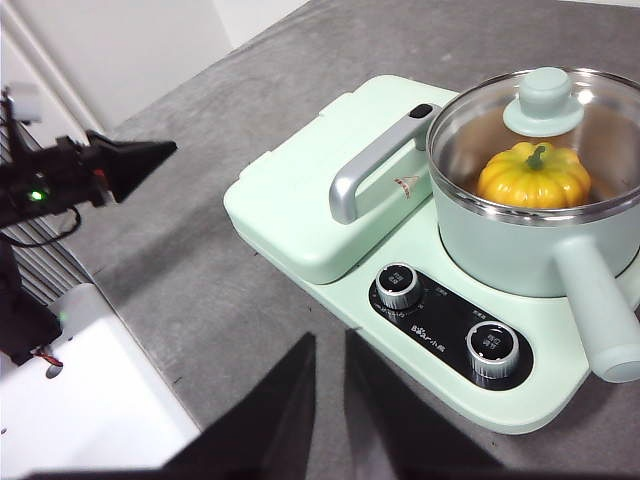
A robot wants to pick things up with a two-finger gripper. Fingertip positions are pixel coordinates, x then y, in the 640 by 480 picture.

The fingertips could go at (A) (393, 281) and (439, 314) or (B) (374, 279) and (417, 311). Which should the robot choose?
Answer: B

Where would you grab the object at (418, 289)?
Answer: [[385, 261], [425, 316]]

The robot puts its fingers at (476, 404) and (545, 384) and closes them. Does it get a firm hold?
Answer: No

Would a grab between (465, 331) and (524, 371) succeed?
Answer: Yes

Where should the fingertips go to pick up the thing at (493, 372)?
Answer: [[451, 348], [538, 358]]

